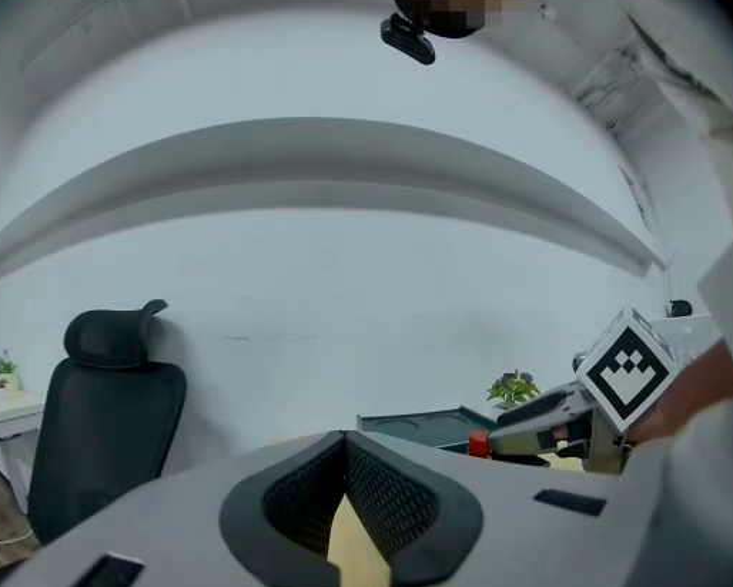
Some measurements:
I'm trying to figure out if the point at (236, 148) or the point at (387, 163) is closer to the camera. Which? The point at (236, 148).
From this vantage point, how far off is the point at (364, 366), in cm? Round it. 50 centimetres.
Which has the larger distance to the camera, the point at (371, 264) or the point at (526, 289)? The point at (526, 289).
